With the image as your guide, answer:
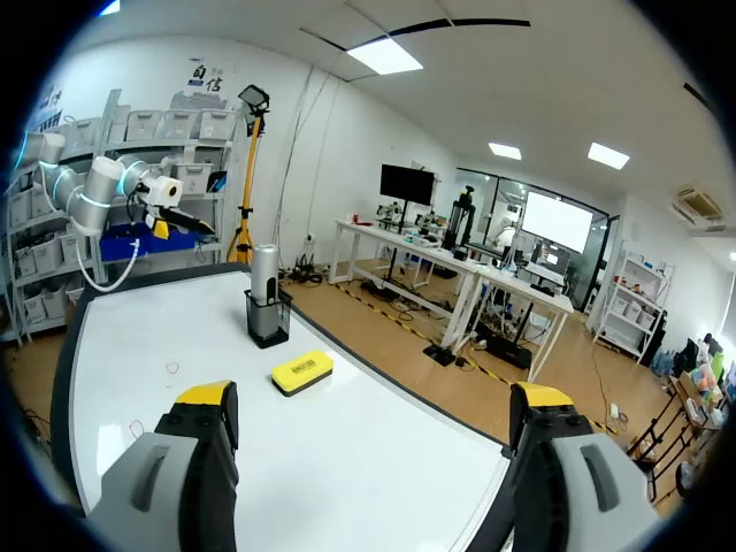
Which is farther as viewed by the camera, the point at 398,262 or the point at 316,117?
the point at 398,262

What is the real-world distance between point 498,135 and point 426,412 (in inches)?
168.84

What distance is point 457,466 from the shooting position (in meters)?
0.258

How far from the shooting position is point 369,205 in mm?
3607

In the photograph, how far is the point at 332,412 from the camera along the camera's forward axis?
0.330 metres

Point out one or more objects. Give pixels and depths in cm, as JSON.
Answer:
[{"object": "probe", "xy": [266, 277], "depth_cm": 38.7}]

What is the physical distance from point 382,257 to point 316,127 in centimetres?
244.7

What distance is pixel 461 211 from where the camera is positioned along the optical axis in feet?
13.046

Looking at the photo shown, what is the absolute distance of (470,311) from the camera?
1.859m

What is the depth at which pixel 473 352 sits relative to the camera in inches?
77.46

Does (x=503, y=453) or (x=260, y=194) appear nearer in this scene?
(x=503, y=453)

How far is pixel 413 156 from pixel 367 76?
1946mm

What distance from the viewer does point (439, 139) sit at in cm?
429.4

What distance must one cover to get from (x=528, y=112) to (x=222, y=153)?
3.430 meters

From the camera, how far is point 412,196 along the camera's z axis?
7.907ft

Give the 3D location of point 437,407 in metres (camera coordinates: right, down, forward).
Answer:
(0.112, 0.222, 0.376)

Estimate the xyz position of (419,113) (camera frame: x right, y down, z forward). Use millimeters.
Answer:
(731, -2725, 3192)

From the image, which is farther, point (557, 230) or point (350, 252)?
point (350, 252)
